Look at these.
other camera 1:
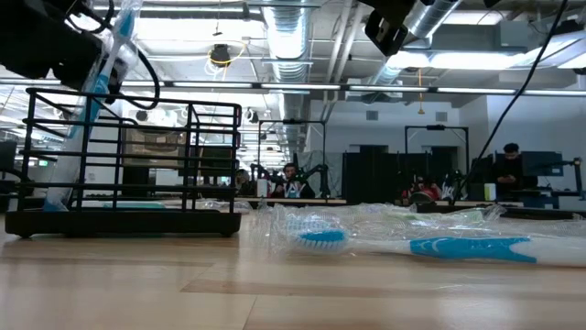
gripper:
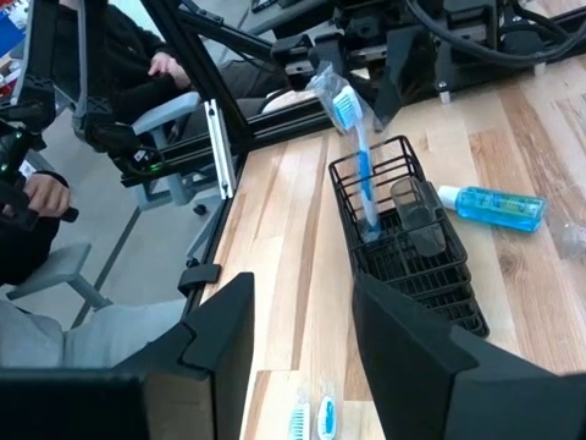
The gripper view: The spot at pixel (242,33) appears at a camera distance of 0.523 m.
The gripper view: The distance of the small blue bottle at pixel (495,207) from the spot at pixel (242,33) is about 0.377 m.
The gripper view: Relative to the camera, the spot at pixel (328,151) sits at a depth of 0.569 m.
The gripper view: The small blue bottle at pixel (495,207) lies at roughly 0.370 m from the camera.
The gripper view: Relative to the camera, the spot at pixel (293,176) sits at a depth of 0.565 m.
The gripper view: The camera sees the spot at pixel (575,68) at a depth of 0.479 m.
